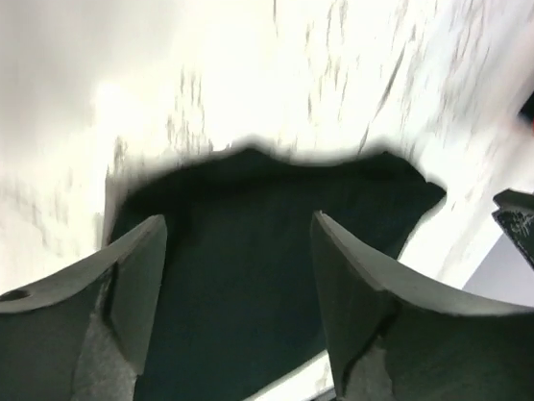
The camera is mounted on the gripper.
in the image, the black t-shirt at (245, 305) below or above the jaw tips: Below.
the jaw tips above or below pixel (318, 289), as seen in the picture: Above.
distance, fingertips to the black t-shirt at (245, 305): 16.4 cm.
